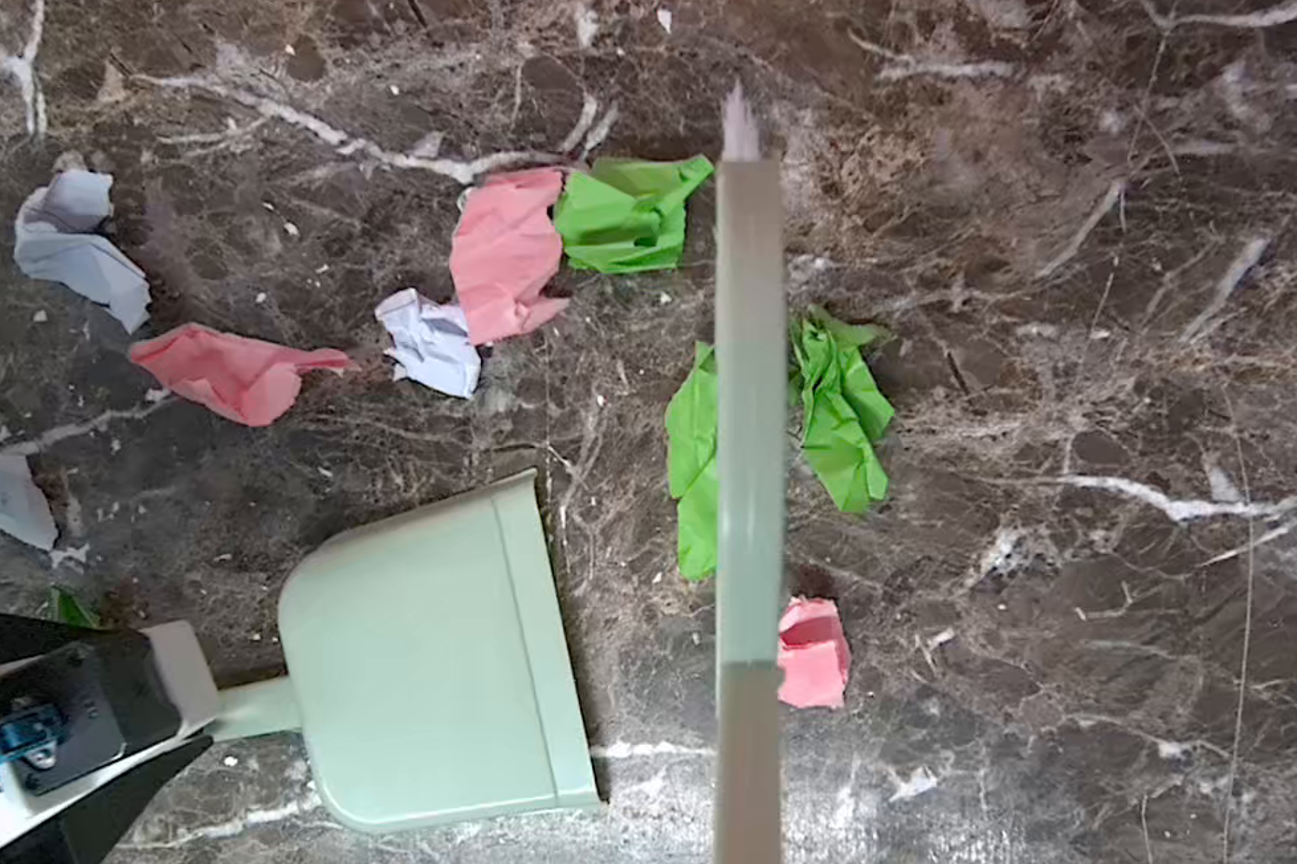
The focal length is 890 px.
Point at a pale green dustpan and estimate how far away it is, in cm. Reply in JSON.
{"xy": [423, 691], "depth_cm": 35.6}
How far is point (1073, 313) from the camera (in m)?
0.327
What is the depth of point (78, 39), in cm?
36.5
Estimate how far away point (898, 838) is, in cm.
35.1
